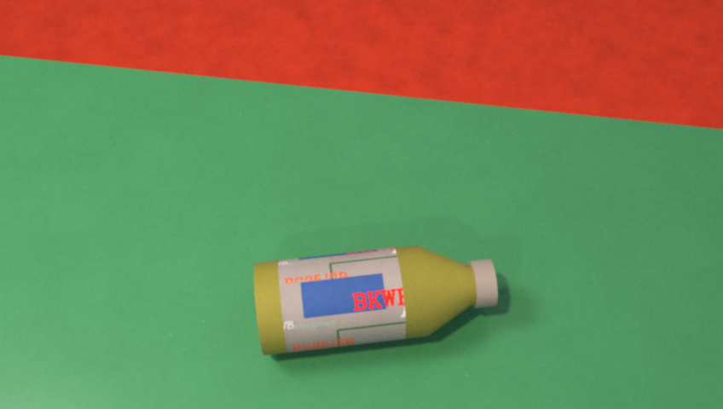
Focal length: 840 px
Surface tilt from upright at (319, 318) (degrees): 41
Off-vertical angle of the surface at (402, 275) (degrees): 81
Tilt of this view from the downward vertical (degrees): 36
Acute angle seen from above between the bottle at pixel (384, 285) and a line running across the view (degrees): 7
